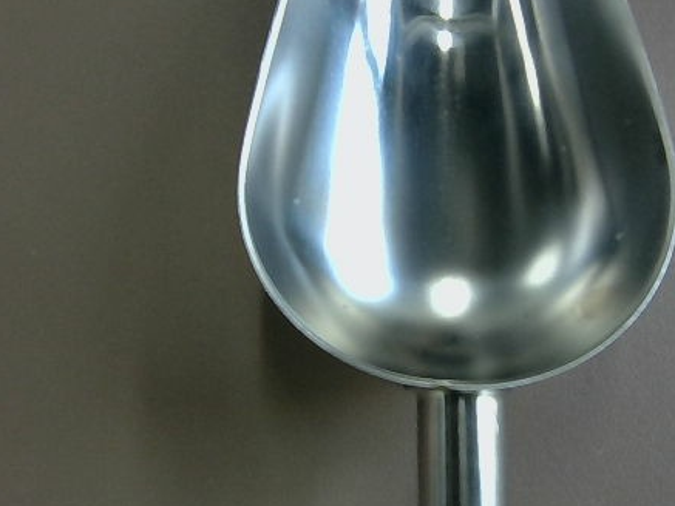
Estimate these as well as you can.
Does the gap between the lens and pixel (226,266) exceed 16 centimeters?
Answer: yes
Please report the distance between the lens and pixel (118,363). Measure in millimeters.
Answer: Close to 202 millimeters.
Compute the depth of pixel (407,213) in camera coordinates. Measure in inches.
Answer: Approximately 7.1 inches.
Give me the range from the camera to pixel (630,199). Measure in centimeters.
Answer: Its depth is about 16.3 centimeters.
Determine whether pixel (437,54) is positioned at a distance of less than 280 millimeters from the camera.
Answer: yes
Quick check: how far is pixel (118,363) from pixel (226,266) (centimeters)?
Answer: approx 4.0 centimeters
